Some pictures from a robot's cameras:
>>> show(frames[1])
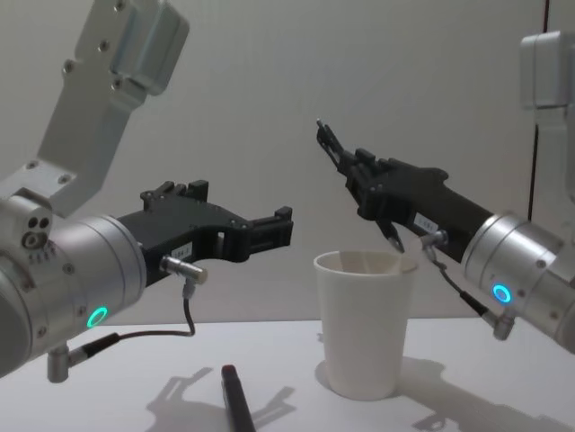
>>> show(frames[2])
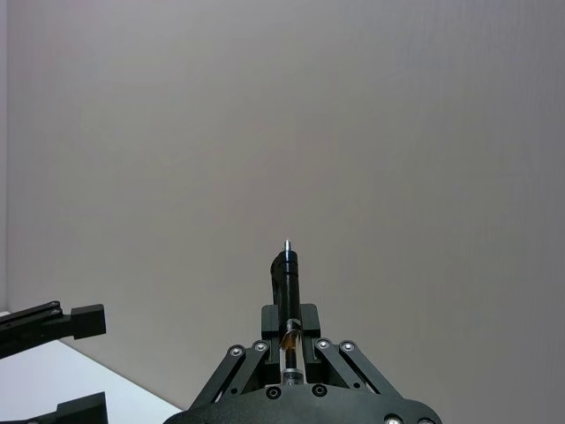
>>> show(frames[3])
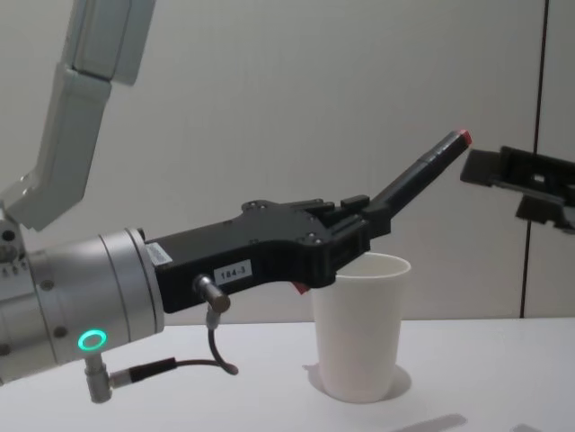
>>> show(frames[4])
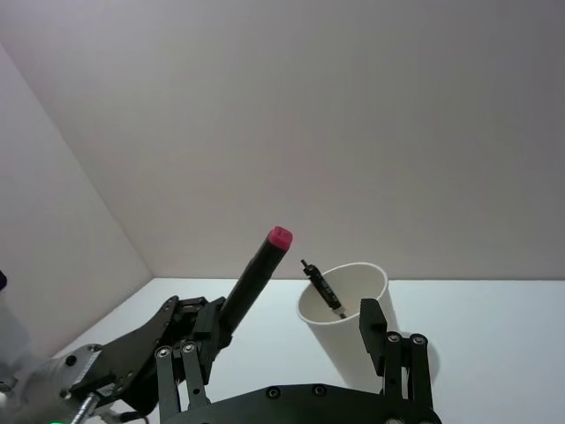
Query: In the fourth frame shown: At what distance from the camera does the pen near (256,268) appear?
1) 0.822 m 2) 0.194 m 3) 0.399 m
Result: 2
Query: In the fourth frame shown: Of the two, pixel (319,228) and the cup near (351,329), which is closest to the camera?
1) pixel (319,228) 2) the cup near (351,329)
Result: 2
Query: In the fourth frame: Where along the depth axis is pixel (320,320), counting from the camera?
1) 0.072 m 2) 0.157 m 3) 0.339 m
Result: 3
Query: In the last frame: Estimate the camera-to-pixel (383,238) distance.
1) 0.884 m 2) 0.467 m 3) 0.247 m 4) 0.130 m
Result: 2
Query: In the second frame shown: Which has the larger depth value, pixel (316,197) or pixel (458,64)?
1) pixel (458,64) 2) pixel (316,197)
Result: 2
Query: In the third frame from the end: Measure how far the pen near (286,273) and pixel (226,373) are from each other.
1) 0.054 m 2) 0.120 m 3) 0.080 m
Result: 1
